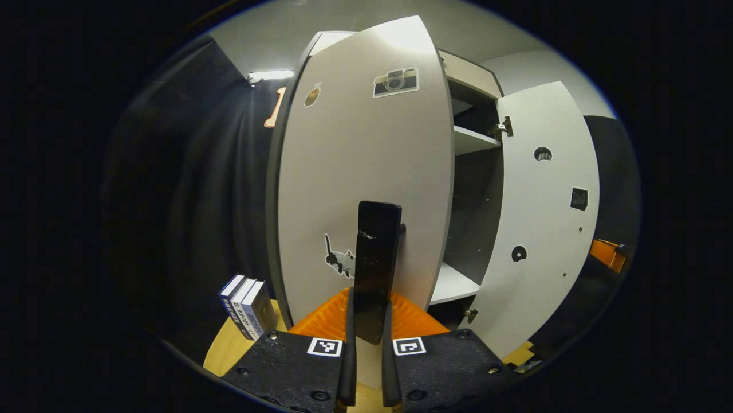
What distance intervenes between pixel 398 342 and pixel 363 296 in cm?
4.8

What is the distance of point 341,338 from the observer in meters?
0.073

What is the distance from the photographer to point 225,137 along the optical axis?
0.335 metres

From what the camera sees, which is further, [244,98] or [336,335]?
[244,98]

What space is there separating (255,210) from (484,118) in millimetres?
512

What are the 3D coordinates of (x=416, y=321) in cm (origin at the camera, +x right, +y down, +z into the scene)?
(3.1, 7.7, 8.8)

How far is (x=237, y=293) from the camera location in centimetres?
19.5

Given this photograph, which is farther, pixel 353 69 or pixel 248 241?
pixel 248 241

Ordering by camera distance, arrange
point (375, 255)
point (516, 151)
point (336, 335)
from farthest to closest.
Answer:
1. point (516, 151)
2. point (375, 255)
3. point (336, 335)

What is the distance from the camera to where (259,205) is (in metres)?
0.383

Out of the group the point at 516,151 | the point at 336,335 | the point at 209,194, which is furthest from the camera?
the point at 209,194

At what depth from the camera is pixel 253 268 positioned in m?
0.396

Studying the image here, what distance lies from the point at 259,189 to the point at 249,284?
252 mm

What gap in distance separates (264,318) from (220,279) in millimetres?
259

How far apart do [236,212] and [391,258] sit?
422 millimetres

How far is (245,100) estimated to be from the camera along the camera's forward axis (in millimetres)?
336

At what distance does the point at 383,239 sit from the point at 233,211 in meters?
0.425

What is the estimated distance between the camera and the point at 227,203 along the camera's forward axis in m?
0.362

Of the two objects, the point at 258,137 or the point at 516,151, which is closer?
the point at 516,151

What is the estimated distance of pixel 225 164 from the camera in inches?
13.55

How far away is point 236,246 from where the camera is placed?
378 mm

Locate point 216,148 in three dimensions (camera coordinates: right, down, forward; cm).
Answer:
(-37.7, -17.3, 32.4)

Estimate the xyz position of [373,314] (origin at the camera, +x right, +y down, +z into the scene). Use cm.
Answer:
(0.6, 8.5, 11.0)
